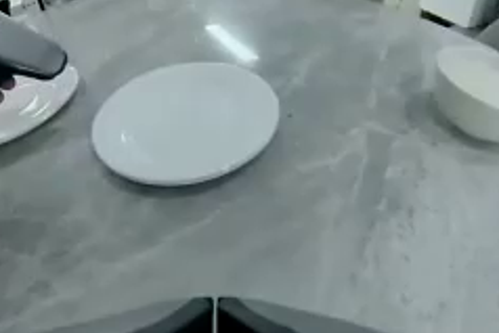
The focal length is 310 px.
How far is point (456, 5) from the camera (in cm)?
203.5
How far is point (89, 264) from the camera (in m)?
0.180
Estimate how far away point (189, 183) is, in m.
0.204
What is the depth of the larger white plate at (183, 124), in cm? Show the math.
True span: about 15.4 cm
Opposite edges: (90, 138), (279, 111)
Apparent span = sqrt((279 - 90)^2 + (138 - 111)^2) = 191 px
Distance from the camera = focal length * true span / apparent span = 310 * 15.4 / 191 = 25.0 cm
